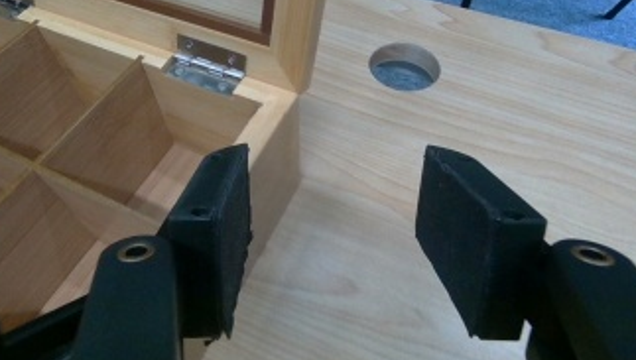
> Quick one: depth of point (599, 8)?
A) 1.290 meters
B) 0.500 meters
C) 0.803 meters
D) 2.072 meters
A
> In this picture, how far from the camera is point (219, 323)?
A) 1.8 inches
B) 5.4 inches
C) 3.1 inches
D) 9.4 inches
C
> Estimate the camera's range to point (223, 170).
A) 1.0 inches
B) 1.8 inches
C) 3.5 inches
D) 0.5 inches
C
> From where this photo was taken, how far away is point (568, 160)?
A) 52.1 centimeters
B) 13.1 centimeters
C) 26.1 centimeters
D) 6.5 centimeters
C
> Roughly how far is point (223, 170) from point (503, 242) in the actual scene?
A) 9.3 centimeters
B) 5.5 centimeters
B
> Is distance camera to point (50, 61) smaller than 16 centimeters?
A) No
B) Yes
A
